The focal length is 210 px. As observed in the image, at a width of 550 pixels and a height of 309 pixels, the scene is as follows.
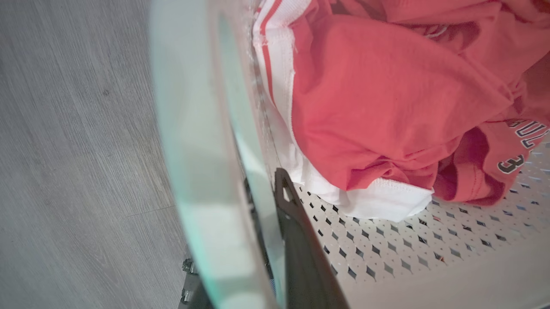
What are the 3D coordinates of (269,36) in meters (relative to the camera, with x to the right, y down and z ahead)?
(-0.003, -0.058, 0.108)

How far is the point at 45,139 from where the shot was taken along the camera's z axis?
35.5cm

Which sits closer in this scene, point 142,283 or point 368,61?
point 368,61

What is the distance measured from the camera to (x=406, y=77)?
13.0 centimetres

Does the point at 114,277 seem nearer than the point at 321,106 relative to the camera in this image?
No

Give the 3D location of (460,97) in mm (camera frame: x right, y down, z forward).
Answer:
(121, -33, 132)

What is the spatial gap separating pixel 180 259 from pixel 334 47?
516 mm

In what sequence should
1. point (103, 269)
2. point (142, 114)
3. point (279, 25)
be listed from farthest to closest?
1. point (103, 269)
2. point (142, 114)
3. point (279, 25)

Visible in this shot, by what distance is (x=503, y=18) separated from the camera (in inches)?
4.87

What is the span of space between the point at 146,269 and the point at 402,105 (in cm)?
57.4

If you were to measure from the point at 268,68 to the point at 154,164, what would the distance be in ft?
1.200

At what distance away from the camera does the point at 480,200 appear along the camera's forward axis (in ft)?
0.621

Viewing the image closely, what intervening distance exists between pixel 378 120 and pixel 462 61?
0.059 m

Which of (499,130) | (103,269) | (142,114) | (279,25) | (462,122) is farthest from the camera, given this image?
(103,269)

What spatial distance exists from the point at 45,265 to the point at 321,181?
64.5cm

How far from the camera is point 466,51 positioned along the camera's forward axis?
0.124 m

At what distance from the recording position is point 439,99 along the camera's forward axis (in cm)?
13.4

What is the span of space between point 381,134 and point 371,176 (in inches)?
1.51

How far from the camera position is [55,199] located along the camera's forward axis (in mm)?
389

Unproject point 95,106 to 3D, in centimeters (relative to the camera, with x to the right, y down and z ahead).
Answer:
(-30.7, -7.3, 35.2)

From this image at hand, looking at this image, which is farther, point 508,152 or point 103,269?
point 103,269

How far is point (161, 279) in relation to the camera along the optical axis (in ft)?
1.542

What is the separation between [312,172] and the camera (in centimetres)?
15.8
